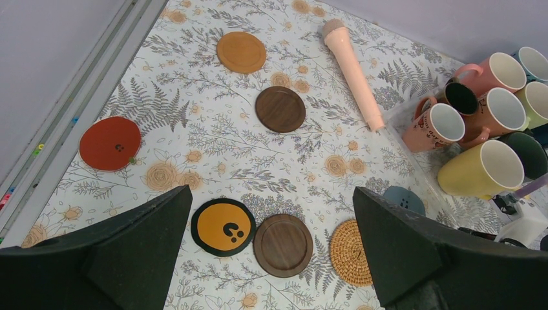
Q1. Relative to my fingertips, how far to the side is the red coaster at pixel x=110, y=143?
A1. 23.7 cm to the left

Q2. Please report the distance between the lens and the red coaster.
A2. 39.9 cm

